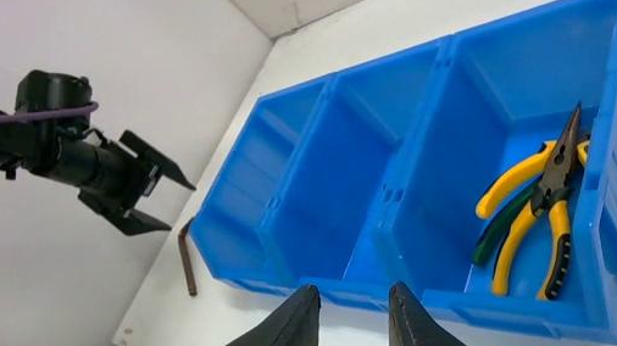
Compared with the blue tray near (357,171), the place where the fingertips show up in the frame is lower.
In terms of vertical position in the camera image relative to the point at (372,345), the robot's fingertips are further up.
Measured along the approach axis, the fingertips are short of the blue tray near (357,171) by 317 millimeters.
